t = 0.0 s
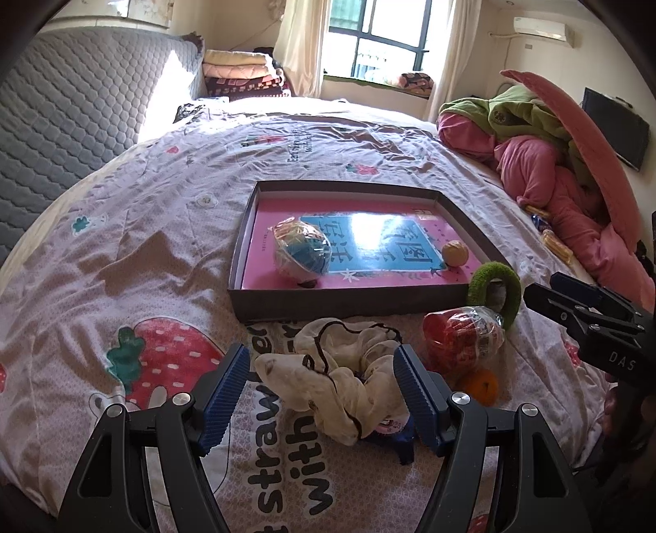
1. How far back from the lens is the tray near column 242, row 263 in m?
About 0.241m
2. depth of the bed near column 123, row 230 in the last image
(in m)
About 0.265m
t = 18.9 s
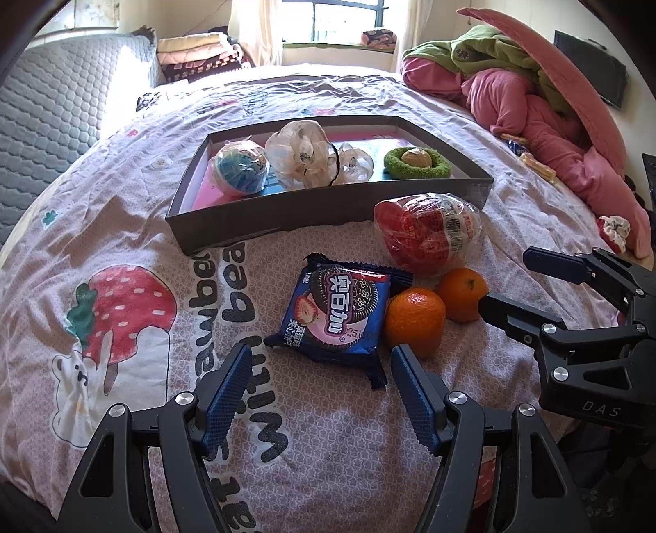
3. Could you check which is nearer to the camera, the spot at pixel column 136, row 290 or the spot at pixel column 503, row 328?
The spot at pixel column 503, row 328
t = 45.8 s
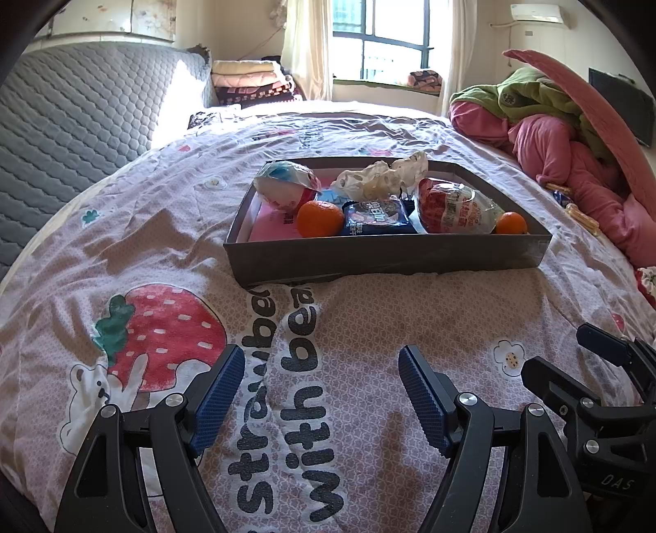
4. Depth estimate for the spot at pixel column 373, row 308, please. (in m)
About 0.161m
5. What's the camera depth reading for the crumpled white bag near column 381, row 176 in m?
About 0.228m
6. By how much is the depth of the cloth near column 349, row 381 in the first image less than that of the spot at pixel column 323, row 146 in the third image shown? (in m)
0.345m
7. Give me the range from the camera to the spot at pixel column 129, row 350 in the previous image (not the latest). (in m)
About 0.120m
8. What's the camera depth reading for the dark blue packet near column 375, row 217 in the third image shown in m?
About 0.195m
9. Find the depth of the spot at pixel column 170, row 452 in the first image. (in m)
About 0.047m
